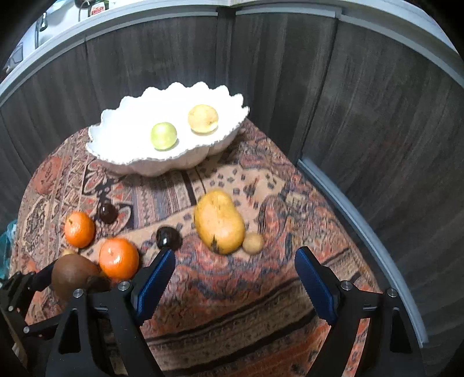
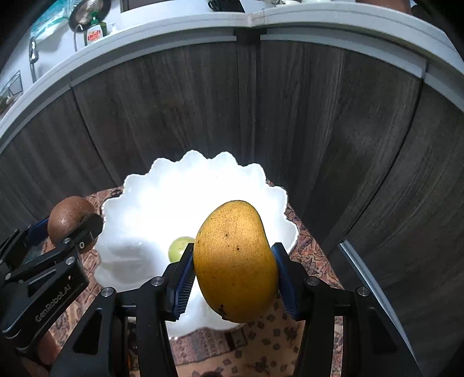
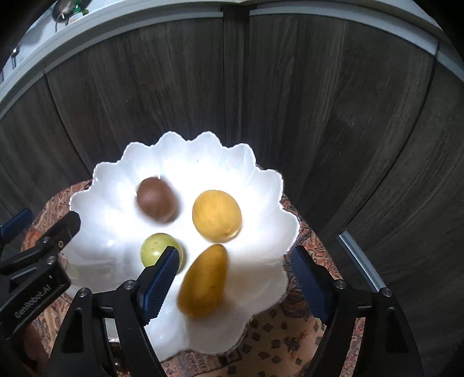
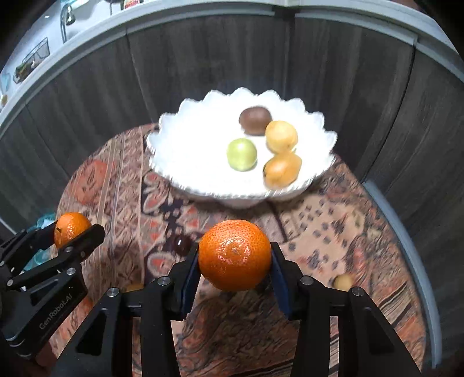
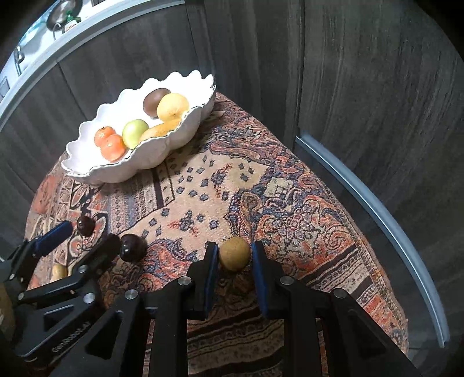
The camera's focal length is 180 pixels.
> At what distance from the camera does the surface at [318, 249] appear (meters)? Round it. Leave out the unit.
0.14
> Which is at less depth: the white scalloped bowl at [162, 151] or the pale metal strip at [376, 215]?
white scalloped bowl
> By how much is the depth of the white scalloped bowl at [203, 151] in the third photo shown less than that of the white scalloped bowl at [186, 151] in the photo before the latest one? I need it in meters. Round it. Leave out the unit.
0.04
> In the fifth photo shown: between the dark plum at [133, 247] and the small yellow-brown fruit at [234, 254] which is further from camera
dark plum
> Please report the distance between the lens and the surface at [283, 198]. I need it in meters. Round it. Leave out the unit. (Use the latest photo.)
0.18
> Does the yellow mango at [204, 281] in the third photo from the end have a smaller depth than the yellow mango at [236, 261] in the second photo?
Nope.
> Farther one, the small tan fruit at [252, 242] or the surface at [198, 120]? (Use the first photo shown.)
surface at [198, 120]
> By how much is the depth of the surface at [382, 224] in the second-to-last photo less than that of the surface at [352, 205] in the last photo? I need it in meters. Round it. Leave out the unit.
0.07
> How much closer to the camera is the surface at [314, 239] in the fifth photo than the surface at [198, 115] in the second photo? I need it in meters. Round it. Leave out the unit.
0.26
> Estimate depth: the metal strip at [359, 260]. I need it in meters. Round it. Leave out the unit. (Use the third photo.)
0.25
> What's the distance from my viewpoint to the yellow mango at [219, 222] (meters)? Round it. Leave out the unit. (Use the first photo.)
0.17
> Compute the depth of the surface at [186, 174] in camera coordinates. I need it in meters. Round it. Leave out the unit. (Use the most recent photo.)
0.21
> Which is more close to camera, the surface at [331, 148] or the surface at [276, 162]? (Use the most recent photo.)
surface at [276, 162]
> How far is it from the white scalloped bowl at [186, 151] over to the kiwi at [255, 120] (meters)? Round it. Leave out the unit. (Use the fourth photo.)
0.13
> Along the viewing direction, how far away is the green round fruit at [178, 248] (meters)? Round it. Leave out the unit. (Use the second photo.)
0.21
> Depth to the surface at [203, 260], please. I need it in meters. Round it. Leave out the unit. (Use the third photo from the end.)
0.16
